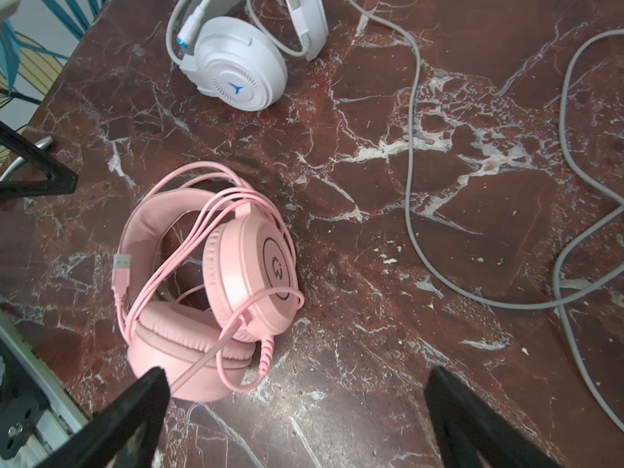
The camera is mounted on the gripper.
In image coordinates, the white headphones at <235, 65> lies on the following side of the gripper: left.
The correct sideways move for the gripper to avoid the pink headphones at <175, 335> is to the right.
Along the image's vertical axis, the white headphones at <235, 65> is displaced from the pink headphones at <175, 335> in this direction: up.
